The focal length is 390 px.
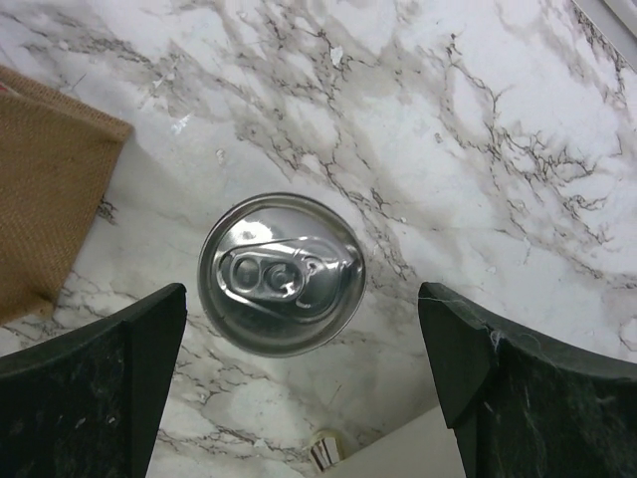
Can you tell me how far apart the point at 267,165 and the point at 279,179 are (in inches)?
0.48

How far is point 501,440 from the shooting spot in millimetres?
85

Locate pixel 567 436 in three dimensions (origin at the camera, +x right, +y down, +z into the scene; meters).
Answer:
(0.041, 0.033, 0.064)

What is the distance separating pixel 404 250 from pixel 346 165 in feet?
0.242

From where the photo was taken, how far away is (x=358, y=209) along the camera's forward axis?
0.909 feet

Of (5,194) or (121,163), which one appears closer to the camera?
(5,194)

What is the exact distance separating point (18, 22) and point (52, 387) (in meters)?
0.268

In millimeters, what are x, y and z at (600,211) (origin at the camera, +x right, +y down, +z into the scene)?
(217, -23, 300)

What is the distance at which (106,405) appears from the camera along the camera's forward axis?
91 millimetres

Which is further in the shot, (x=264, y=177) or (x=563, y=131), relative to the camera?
(x=563, y=131)

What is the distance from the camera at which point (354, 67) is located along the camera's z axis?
0.265 meters

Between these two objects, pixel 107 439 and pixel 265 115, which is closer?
pixel 107 439

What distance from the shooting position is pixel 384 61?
267mm

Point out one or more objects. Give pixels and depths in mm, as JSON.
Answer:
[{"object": "black can", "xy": [281, 274], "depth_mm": 127}]

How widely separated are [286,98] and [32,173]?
15.3cm

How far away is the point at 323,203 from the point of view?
0.897 ft

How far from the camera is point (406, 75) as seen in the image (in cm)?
27.0

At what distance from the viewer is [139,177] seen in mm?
257
